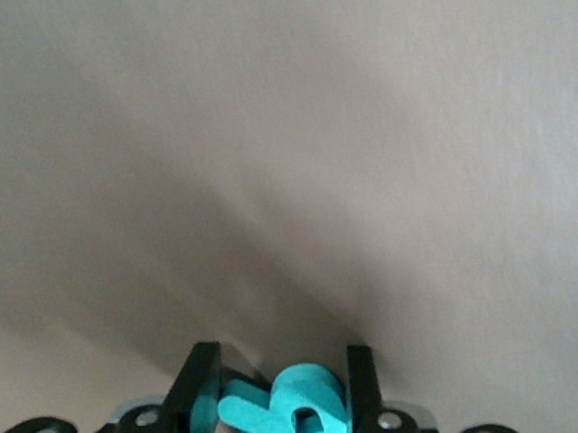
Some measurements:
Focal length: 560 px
Q1. What's the length of the vector from the surface at (417, 63) to the surface at (348, 190)?
A1. In the real scene, the surface at (417, 63) and the surface at (348, 190) are separated by 3.6 cm, point to point.

Q2. What's the length of the vector from the surface at (280, 295) to the surface at (574, 420)?
A2. In the real scene, the surface at (280, 295) and the surface at (574, 420) are separated by 9.0 cm, point to point.

Q3. What's the length of the vector from the surface at (398, 59) to the surface at (344, 353)?
A3. In the real scene, the surface at (398, 59) and the surface at (344, 353) are separated by 8.1 cm, point to point.

